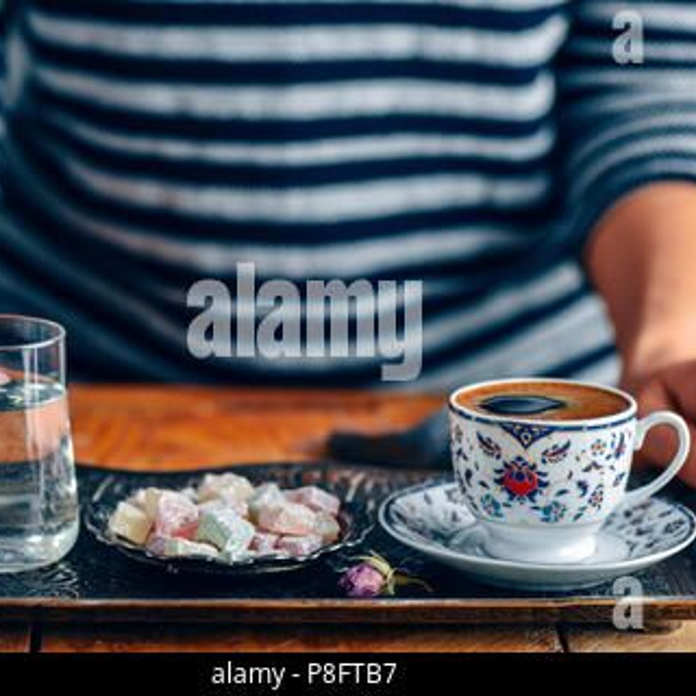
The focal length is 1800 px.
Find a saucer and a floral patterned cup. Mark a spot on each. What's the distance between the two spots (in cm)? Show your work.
Saucer: pixel (466, 538), depth ~ 67.2 cm
Floral patterned cup: pixel (551, 475), depth ~ 63.5 cm
Offset in the image plane ~ 3.7 cm
Depth offset = 67.2 - 63.5 = 3.7 cm
Straight-line distance = sqrt(offset in the image plane**2 + depth offset**2) = sqrt(3.7**2 + 3.7**2) = 5.2 cm
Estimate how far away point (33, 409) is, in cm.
64.5
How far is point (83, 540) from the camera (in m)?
0.664
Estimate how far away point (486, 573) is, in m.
0.620
